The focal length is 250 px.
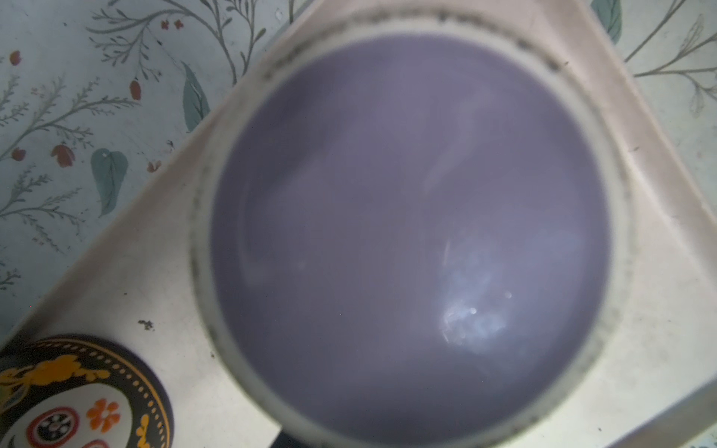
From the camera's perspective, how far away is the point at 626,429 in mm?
141

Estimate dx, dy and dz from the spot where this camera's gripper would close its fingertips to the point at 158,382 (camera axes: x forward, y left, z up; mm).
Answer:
(52, 116, -35)

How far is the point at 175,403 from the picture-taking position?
0.490ft

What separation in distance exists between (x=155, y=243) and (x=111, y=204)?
0.032 meters

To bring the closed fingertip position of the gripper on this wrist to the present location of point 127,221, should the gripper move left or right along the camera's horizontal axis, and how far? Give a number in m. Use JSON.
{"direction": "left", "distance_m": 0.119}

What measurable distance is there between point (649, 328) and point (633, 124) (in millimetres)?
99

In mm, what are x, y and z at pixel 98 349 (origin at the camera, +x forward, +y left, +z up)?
(136, 141, -64)

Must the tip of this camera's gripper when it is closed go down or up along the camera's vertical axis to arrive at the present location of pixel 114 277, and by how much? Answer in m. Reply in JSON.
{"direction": "up", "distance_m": 0.024}

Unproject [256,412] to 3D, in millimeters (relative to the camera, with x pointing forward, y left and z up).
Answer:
(148, 60, -103)

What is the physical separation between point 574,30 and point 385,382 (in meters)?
0.150

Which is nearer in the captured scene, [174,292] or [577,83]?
[577,83]

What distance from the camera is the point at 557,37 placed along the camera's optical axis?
11.1 centimetres

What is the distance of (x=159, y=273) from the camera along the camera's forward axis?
0.137m

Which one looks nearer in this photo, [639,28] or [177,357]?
[639,28]

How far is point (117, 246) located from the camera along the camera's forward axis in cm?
13.3

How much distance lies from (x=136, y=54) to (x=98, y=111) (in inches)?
1.34

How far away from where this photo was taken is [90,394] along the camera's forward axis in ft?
0.392

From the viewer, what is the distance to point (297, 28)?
0.108 m

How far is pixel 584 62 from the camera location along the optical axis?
110mm

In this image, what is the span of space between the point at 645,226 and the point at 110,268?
278mm

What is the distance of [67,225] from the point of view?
138mm

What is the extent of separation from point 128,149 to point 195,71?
0.053 metres

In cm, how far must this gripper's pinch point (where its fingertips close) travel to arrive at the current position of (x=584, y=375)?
13.1

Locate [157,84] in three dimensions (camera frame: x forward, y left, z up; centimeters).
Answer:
(12.5, 10.0, 6.5)
